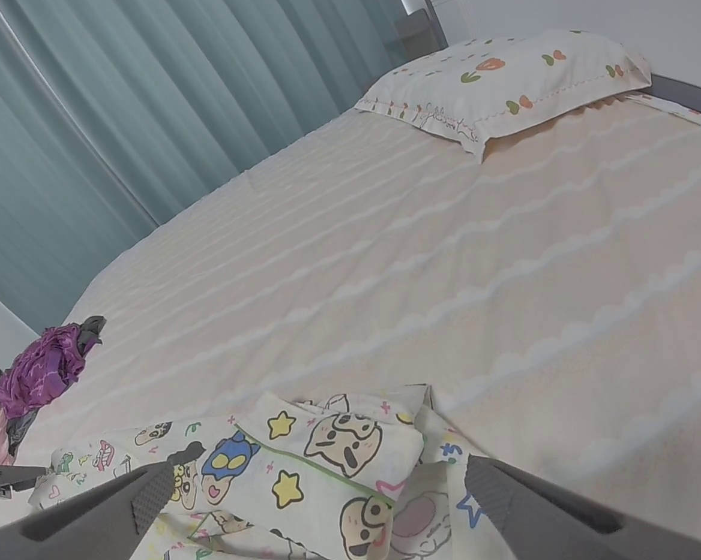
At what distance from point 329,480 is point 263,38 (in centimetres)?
162.3

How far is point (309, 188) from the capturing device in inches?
25.13

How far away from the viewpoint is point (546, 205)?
296 mm

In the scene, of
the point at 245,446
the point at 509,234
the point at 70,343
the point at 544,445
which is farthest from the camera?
the point at 70,343

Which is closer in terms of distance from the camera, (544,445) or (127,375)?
(544,445)

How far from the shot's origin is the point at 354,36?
1295 millimetres

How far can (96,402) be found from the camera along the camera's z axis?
1.283 feet

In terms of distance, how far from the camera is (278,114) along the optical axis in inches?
54.47

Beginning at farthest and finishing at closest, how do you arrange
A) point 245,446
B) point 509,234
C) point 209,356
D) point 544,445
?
point 209,356, point 509,234, point 245,446, point 544,445

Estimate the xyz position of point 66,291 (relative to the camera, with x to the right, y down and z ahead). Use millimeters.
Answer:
(-1943, 30, 1618)

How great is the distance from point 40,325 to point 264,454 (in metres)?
2.817

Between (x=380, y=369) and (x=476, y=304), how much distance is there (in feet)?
0.311

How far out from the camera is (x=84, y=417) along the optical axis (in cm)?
37.3

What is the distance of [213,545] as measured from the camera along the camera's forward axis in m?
0.162

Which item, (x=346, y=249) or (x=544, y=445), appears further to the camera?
(x=346, y=249)

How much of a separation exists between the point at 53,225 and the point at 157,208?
73.5 centimetres

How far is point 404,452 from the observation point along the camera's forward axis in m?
0.141

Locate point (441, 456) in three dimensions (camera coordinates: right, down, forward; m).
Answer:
(0.052, 0.095, 0.153)

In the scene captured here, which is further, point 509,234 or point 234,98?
point 234,98

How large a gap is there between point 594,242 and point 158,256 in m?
1.045

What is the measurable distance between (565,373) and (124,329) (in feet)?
2.420

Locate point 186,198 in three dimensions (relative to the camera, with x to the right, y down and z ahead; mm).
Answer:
(-862, -452, 1511)

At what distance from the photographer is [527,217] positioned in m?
0.295
